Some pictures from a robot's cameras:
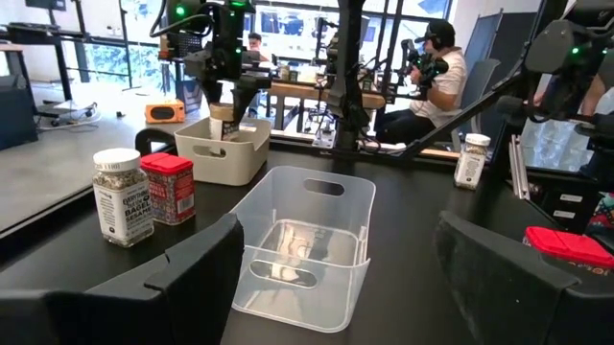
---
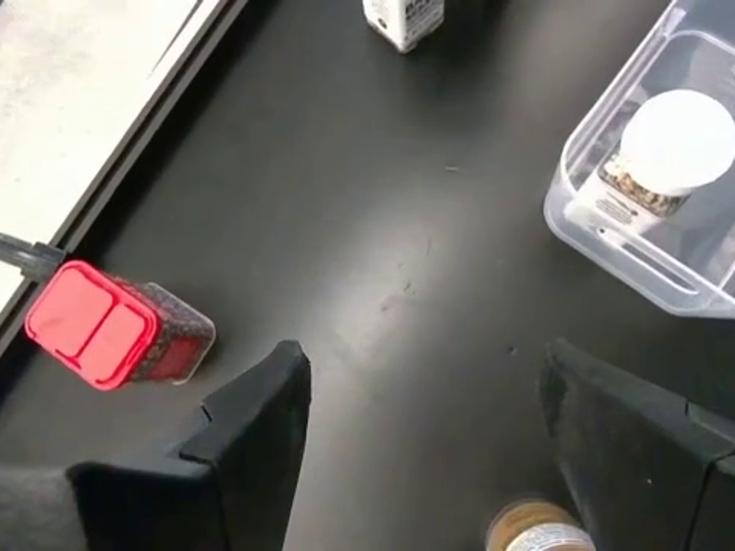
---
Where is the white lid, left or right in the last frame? right
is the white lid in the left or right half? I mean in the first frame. left
